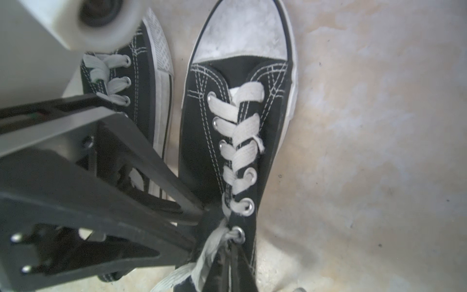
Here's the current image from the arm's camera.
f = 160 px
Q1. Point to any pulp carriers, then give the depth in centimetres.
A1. not in this picture

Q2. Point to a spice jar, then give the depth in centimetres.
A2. spice jar not visible

Q3. Where in the image do you see any top eyelet, and how far from the camera (in centimetres)?
A3. (x=241, y=233), 9cm

